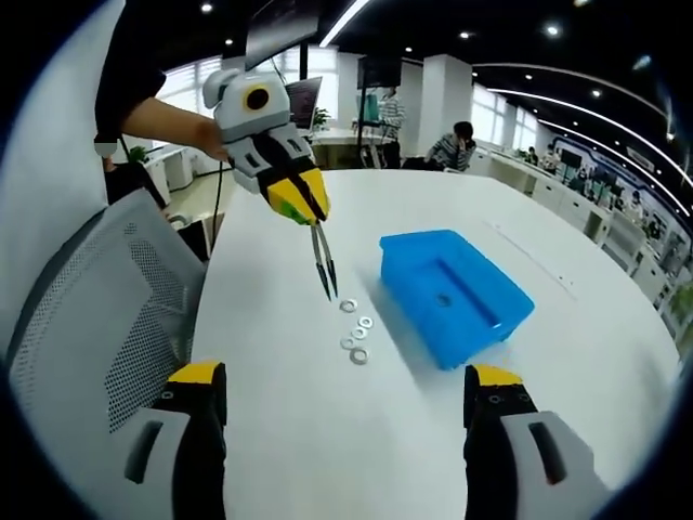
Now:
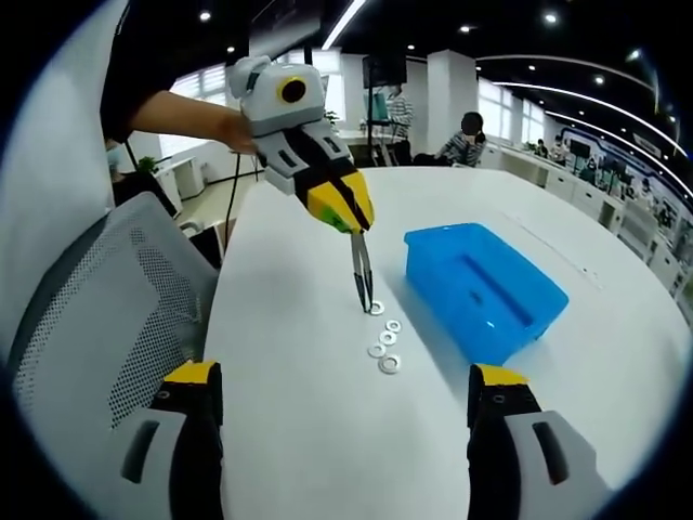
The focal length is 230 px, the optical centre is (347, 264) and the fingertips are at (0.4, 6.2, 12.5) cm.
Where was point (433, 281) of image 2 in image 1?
[406, 283]
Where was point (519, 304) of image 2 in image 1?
[487, 308]
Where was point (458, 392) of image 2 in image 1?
[423, 384]
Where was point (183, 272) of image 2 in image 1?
[171, 266]
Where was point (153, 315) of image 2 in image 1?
[144, 309]
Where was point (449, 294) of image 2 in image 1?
[421, 295]
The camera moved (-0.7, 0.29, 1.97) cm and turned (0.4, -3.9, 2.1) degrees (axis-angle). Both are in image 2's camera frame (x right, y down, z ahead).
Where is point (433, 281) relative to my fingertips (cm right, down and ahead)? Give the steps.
Same point in image 1: (406, 283)
Lens distortion: too large to triangulate
Estimated depth ≈ 21.2 cm
Right of the camera ≈ 8.4 cm
Down from the camera ≈ 1.6 cm
Offset = (right, down, depth) − fingertips = (8.4, 1.6, 21.2) − (0.4, 6.2, 12.5) = (8.0, -4.6, 8.7) cm
Would the fingertips close on that exact spot? no
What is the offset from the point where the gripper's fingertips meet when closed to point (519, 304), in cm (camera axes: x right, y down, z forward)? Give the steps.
Same point in image 1: (487, 308)
Lens distortion: too large to triangulate
Estimated depth ≈ 20.7 cm
Right of the camera ≈ 19.7 cm
Down from the camera ≈ 4.6 cm
Offset = (right, down, depth) − fingertips = (19.7, 4.6, 20.7) − (0.4, 6.2, 12.5) = (19.3, -1.6, 8.2) cm
Would the fingertips close on that exact spot? no
